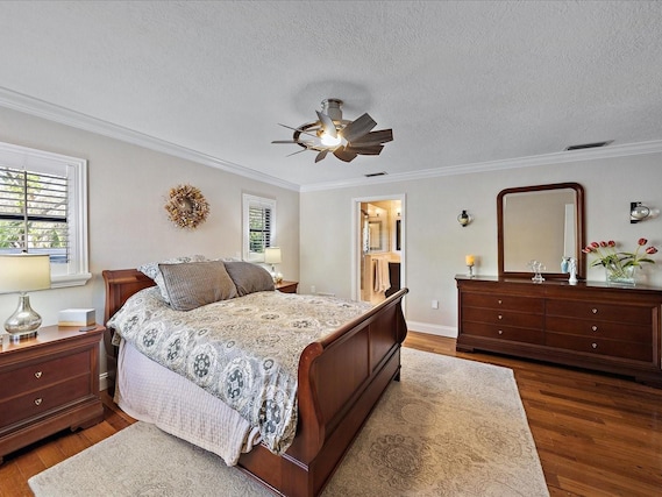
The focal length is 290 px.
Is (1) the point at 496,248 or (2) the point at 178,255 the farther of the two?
(1) the point at 496,248

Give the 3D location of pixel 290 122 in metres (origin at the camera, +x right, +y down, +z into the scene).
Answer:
(-0.39, -1.16, 2.67)

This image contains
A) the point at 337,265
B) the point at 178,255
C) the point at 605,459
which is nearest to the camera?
the point at 605,459

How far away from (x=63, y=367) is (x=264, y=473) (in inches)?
65.7

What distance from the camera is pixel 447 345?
406 centimetres

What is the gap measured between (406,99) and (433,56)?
0.52 metres

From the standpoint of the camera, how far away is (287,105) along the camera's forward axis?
2.34m

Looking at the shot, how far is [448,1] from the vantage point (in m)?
1.39

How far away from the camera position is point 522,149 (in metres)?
3.58

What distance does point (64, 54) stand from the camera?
5.46 feet

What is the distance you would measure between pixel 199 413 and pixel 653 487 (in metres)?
2.69

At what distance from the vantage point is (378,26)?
5.05 feet

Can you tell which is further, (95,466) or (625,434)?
(625,434)

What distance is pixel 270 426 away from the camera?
144cm

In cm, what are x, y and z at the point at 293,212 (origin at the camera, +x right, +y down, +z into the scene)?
(-71, -68, 540)

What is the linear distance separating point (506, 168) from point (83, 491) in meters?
5.09

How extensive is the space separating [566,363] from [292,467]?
335 cm

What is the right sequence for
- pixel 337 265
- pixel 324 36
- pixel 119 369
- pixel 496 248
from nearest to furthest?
pixel 324 36 < pixel 119 369 < pixel 496 248 < pixel 337 265

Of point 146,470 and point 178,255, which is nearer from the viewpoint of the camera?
point 146,470

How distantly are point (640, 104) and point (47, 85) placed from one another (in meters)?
4.52

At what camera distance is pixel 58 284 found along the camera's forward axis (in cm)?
235

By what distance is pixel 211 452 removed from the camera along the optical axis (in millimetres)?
1874

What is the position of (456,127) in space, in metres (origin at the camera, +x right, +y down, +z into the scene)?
(1.20, -1.17, 2.88)
